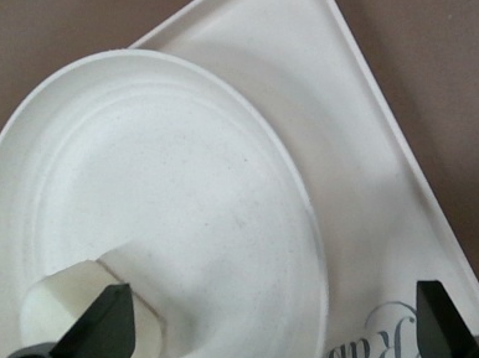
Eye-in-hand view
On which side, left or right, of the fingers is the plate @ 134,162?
Left.

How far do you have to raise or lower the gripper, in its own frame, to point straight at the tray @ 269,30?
Up 0.092 m.

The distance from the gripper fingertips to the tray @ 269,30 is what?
0.115 m.

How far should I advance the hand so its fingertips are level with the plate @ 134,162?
0.082 m.

